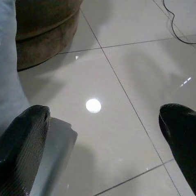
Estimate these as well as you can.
Checking: how far is the surface at 16,119 from my camera right now?
Answer:
Estimated at 7.4 cm.
How far back is the surface at 164,54 relative to the surface at 130,130, as seen by the camera?
Answer:
Just about 27.3 cm.
Is the surface at 85,131 more in the foreground than the surface at 109,47? (yes/no)
Answer:
yes
From this vantage point, how far off is the surface at 91,79?
Answer:
I'd say 74.8 cm.
How far is the surface at 189,90 from the surface at 130,130?
Answer:
Roughly 42.2 cm in a straight line.
Length of the straight line joining the surface at 91,79 and the surface at 16,119?
Answer:
It comes to 68.1 cm.
Could you check if the surface at 189,90 is closer to the camera than 210 cm? (yes/no)
Answer:
yes
